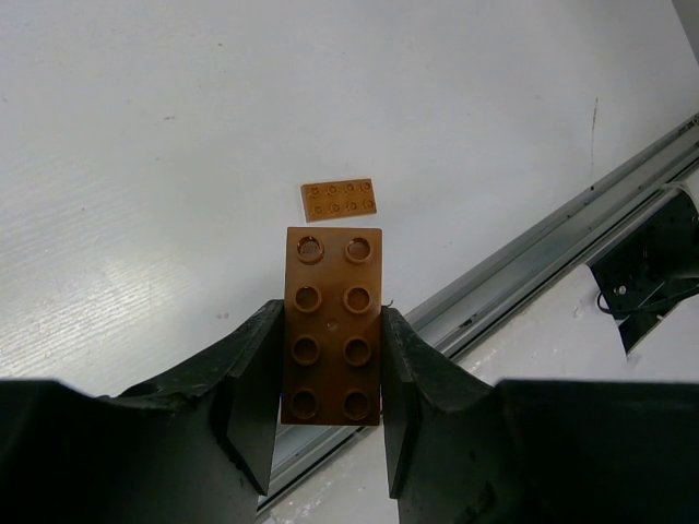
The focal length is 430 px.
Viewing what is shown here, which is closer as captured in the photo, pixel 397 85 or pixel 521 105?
pixel 397 85

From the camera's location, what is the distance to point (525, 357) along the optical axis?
435mm

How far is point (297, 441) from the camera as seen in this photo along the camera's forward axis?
0.360 m

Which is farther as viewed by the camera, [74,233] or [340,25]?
[340,25]

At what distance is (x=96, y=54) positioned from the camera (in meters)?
0.318

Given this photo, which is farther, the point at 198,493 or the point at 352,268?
the point at 352,268

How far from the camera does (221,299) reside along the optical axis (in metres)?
0.337

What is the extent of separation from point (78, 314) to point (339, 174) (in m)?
0.231

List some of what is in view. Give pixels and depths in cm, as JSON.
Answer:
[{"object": "brown brick", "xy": [332, 328], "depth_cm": 13.7}]

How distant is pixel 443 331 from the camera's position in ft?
1.369

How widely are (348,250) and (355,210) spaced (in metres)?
0.235

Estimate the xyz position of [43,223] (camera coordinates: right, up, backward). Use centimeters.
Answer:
(-21.4, 3.0, -29.7)

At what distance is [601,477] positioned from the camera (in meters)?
0.029

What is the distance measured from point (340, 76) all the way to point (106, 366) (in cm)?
30.6

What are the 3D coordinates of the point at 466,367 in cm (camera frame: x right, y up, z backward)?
(11.2, -9.7, -40.8)

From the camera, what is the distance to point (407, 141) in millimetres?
409

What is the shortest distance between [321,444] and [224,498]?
12.35 inches

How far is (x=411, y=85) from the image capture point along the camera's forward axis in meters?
0.415
